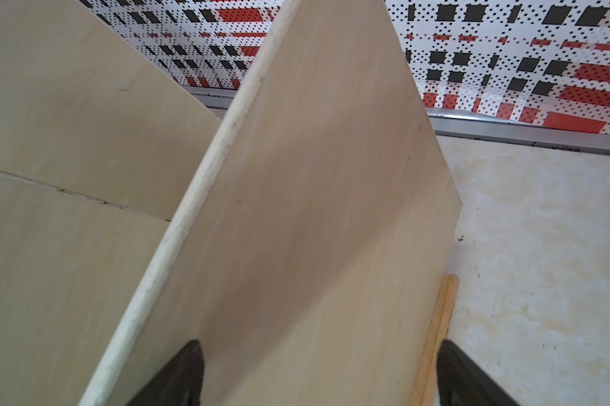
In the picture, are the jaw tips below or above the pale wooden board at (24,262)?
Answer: Below.
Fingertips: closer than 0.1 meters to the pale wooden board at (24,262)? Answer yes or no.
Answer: No.
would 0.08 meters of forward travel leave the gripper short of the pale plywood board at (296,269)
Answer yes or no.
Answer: No.
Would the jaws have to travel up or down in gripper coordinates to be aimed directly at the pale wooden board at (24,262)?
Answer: Down.
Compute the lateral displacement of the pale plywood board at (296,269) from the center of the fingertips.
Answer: 0.009 meters to the left.
